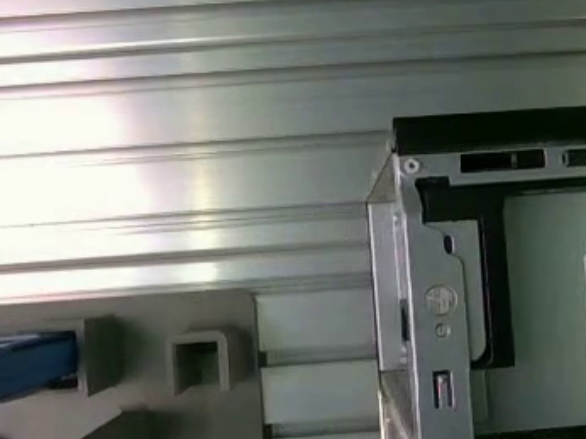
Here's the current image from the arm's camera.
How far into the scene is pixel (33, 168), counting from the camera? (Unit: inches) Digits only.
15.3
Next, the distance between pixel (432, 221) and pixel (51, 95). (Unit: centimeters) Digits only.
26.9
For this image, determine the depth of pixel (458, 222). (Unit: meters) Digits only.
0.202
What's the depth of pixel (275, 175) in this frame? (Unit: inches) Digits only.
14.9
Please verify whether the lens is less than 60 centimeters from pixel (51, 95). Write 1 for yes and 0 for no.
1
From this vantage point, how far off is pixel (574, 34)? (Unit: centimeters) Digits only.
37.4
